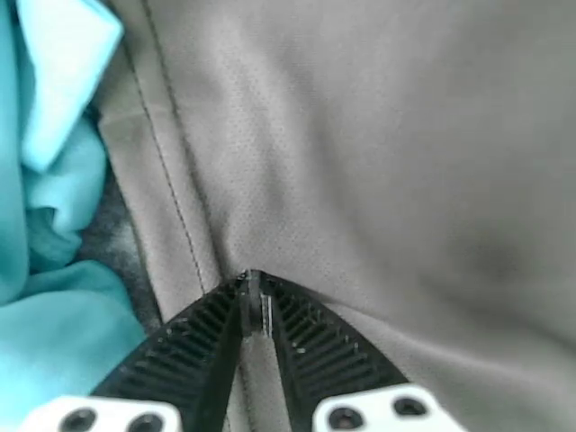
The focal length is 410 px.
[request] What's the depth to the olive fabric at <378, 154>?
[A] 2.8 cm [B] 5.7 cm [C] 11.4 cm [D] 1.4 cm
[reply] [C] 11.4 cm
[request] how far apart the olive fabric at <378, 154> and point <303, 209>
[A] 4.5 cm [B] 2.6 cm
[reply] [B] 2.6 cm
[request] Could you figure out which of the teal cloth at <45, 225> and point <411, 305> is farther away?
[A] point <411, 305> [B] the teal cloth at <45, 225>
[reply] [A] point <411, 305>
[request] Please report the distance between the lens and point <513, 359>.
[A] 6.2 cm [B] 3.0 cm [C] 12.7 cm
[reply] [C] 12.7 cm
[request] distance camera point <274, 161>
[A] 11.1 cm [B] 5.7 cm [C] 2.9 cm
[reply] [A] 11.1 cm
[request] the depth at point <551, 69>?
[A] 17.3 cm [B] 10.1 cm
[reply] [B] 10.1 cm
